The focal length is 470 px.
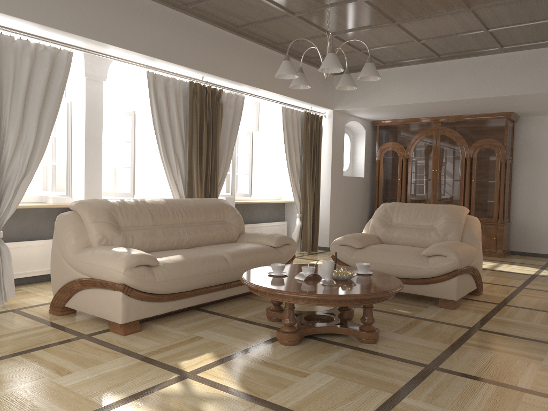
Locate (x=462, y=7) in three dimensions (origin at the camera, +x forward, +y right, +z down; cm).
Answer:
(481, 191, -200)

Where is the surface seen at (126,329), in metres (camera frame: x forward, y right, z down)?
(3.24, -1.01, 0.85)

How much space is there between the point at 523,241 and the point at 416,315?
4.93 meters

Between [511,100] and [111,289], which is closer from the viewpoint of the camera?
[111,289]

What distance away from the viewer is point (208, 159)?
5.62m

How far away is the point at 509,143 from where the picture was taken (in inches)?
301

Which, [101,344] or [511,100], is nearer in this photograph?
[101,344]

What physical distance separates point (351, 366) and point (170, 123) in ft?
11.4

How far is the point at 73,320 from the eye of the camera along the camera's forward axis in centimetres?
355

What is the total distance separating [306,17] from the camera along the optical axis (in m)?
5.22

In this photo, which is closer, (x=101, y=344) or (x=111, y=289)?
(x=101, y=344)

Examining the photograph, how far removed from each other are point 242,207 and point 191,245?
3.02 metres

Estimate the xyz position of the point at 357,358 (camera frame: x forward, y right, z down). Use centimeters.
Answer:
(292, 51, 94)

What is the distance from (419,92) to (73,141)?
4703 mm

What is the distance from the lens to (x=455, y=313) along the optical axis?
405 centimetres

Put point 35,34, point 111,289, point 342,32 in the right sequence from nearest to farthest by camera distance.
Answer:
point 111,289 < point 35,34 < point 342,32

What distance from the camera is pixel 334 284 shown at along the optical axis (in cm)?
318

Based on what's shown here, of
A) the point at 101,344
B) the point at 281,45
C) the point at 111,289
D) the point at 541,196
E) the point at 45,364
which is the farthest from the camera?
the point at 541,196

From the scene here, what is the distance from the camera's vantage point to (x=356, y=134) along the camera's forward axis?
8.79 meters

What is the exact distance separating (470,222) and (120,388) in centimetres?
375

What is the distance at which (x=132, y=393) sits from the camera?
235cm

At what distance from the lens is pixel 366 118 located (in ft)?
27.8

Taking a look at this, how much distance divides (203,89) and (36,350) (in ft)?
11.3
